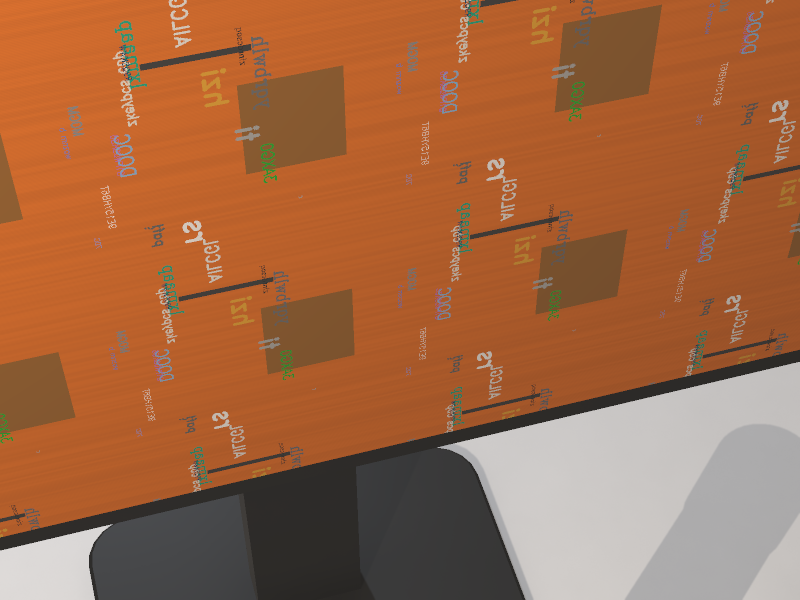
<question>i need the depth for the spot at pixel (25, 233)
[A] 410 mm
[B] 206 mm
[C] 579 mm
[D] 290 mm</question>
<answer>C</answer>
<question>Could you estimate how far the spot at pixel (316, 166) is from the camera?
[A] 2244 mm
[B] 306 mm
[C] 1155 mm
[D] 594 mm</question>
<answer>D</answer>
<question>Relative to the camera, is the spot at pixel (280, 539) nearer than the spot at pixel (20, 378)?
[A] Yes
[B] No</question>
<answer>B</answer>
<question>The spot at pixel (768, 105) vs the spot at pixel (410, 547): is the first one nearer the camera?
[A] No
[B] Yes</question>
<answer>B</answer>
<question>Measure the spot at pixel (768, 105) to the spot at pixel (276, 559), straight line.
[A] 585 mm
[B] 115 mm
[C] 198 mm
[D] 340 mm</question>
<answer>D</answer>
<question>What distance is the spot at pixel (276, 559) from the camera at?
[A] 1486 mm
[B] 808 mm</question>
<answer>B</answer>
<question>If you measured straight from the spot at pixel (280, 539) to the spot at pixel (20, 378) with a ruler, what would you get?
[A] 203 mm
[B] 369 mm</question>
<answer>A</answer>
